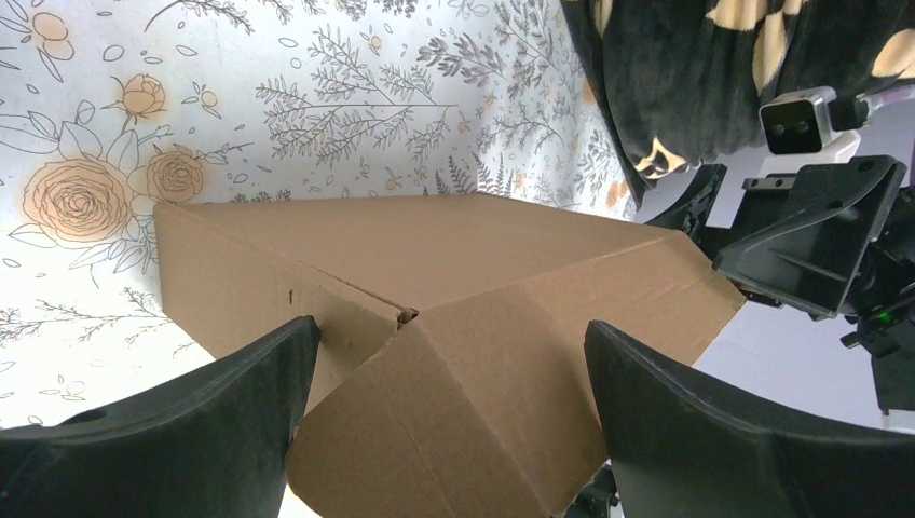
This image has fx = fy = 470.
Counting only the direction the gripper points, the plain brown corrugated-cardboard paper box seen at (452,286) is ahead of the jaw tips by 0.3 inches.
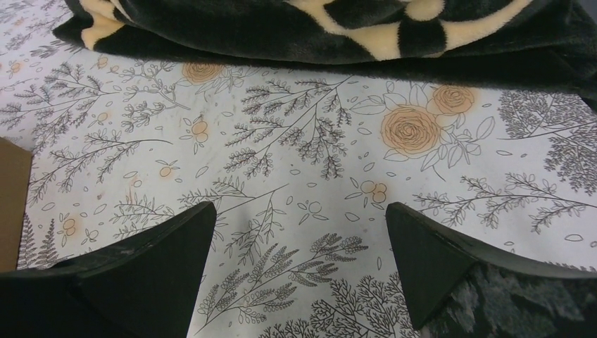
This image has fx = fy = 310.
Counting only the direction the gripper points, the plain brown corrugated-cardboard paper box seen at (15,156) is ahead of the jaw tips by 3.1 inches.
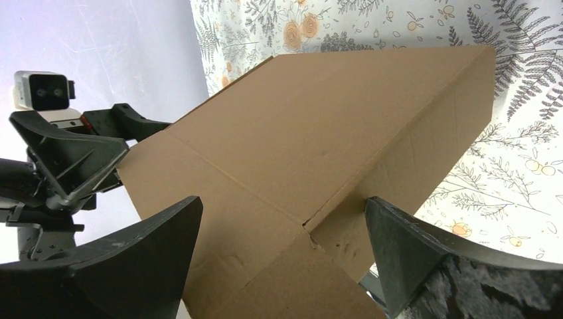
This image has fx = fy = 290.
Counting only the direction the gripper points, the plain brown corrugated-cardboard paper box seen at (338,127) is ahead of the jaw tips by 2.1 inches.
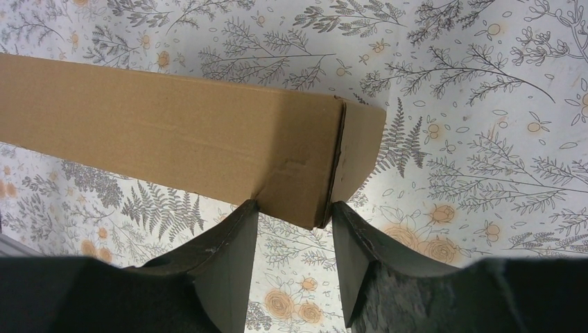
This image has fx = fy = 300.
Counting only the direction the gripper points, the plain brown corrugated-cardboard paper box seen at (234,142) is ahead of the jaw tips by 0.9 inches.
